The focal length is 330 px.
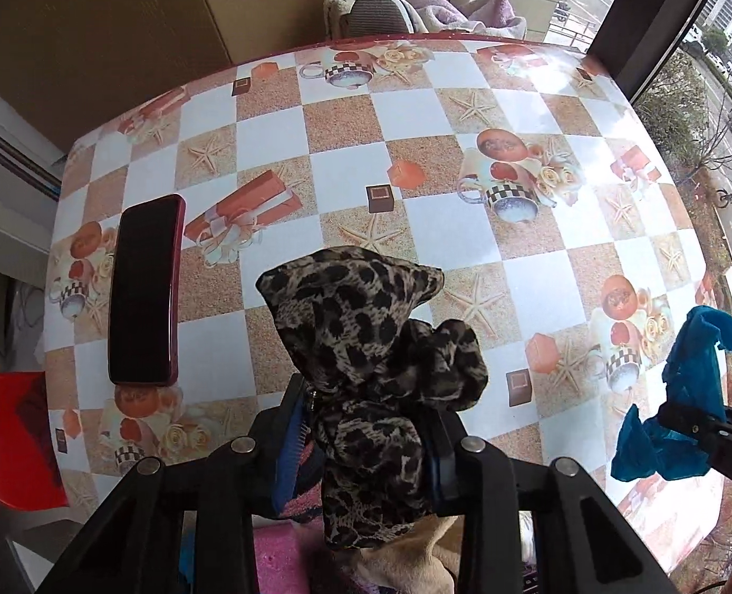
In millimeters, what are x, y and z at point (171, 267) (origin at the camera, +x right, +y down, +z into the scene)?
(-156, -24, 227)

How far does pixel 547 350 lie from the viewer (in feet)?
0.72

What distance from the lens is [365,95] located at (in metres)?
0.27

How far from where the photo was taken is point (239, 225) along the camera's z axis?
245 mm

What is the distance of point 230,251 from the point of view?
9.41 inches

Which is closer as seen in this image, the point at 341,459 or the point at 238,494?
the point at 238,494

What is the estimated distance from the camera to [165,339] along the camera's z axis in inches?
8.43

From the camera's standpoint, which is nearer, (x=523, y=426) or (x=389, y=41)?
(x=523, y=426)

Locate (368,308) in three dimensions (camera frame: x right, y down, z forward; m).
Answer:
(0.001, 0.003, 0.083)

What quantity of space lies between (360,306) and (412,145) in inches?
8.96

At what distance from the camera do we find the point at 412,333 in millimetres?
93

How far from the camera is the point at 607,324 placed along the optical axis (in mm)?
224

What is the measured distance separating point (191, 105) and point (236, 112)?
0.215 ft

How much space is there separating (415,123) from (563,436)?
11.72 inches

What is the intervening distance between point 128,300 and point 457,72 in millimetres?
395

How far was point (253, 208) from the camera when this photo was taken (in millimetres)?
248

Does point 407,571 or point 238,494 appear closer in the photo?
point 238,494

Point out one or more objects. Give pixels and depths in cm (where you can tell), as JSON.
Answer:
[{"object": "red stool", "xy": [6, 443]}, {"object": "patterned table", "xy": [417, 143], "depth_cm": 26.2}, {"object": "leopard-print scrunchie", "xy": [365, 332], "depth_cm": 8.5}, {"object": "dark red phone", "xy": [146, 290], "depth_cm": 22.3}]
